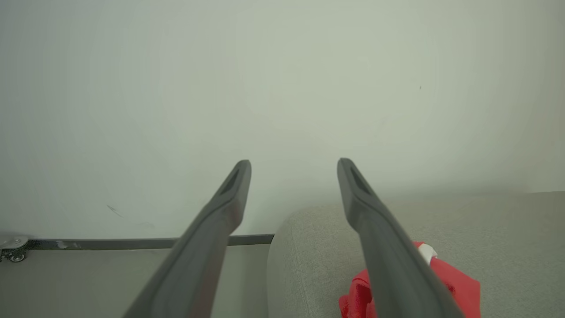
what is distance between the spot at pixel x=137, y=187 and the spot at pixel x=95, y=231
Answer in millimeters.
254
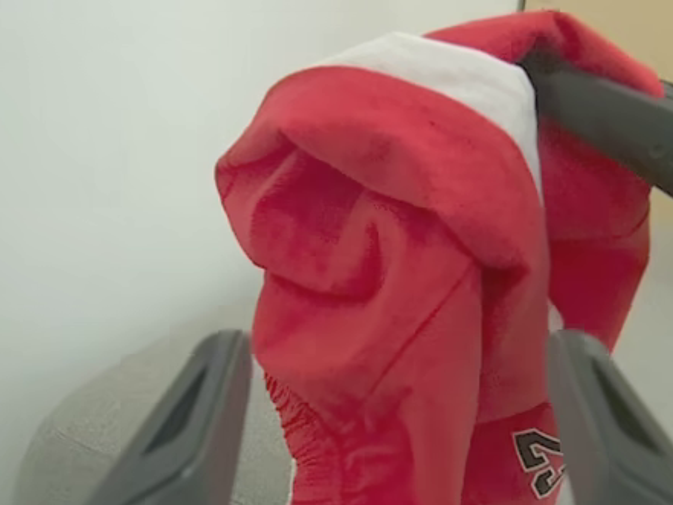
what is distance between the spot at pixel x=666, y=156 and the spot at pixel x=161, y=174
Answer in millimeters.
840
